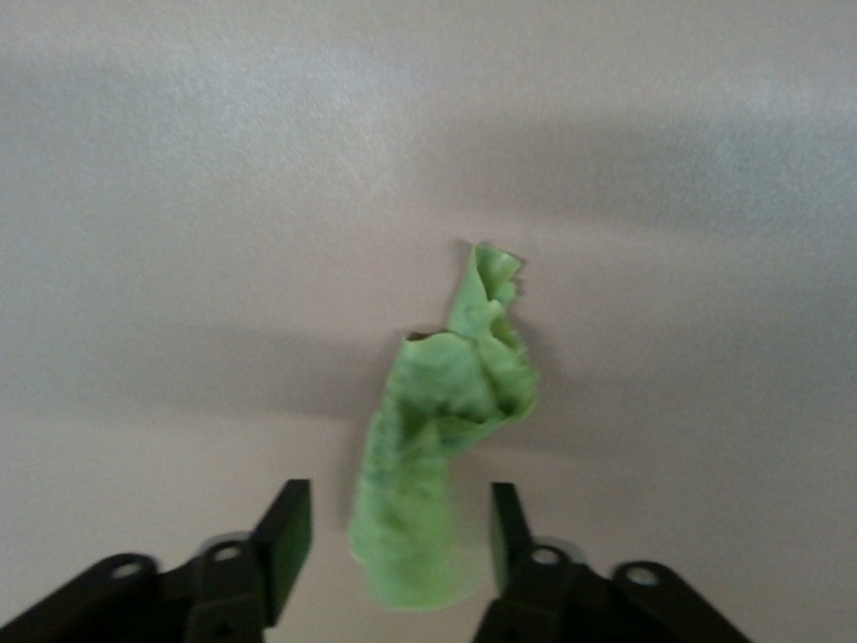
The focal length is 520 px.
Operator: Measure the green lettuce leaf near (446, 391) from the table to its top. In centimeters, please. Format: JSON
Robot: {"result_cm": 2.6}
